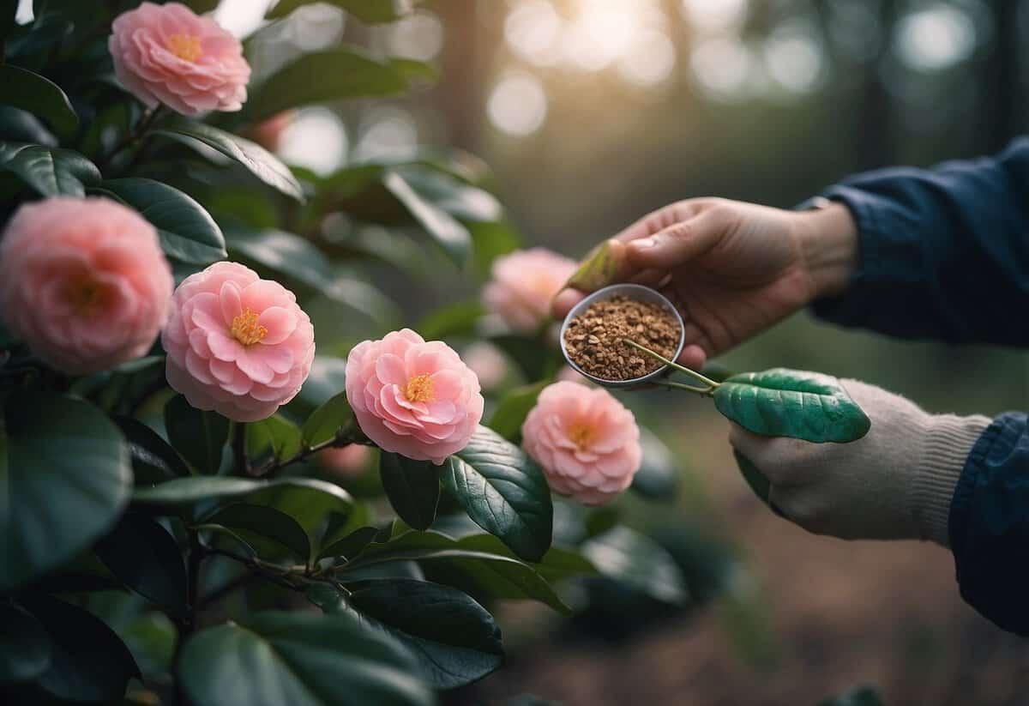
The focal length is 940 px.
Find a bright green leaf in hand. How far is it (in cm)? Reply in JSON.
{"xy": [792, 407], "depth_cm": 47.0}
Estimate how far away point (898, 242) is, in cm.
66.2
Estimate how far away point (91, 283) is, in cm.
37.0
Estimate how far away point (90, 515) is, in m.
0.34
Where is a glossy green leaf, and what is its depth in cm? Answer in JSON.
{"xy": [463, 568], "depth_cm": 50.4}
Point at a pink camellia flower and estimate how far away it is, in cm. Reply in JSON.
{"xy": [237, 343], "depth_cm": 42.0}
